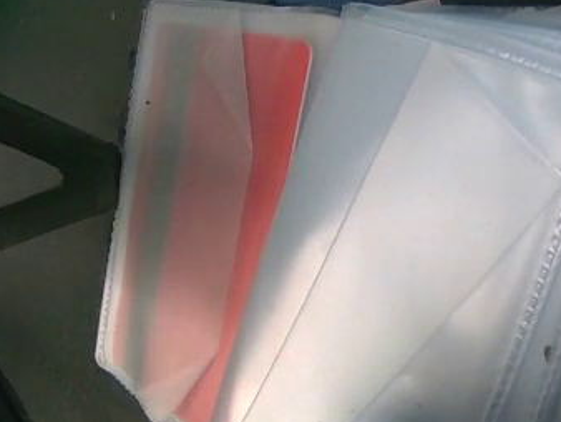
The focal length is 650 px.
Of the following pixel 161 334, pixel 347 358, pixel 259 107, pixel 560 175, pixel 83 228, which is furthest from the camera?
pixel 83 228

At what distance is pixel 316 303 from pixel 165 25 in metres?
0.08

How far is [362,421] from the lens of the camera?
3.74 inches

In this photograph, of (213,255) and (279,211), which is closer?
(279,211)

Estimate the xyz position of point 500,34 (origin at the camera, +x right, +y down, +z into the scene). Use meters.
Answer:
(0.027, -0.021, 0.078)

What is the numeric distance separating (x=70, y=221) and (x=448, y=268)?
0.391 ft

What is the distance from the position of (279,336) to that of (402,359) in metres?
0.03

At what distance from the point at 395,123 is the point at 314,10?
37 mm

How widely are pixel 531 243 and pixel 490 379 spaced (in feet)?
0.06

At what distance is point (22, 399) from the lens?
0.779 ft

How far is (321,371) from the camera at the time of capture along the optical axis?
0.335 feet

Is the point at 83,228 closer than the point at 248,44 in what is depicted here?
No

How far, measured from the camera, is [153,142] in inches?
6.16

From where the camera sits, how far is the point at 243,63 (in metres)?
0.13

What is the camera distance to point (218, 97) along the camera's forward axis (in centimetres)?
13.8

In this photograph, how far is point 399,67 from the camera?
0.303 feet

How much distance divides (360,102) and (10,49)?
0.20 metres

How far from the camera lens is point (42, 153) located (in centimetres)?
17.0

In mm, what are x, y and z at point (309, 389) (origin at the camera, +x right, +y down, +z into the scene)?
(5, 29, 104)

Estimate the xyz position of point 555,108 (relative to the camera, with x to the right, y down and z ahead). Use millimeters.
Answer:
(31, -12, 72)

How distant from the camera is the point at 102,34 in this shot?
0.20 metres

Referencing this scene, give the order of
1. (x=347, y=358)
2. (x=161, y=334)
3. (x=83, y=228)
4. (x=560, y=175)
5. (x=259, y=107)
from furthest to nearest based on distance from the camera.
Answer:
(x=83, y=228) > (x=161, y=334) > (x=259, y=107) > (x=347, y=358) > (x=560, y=175)
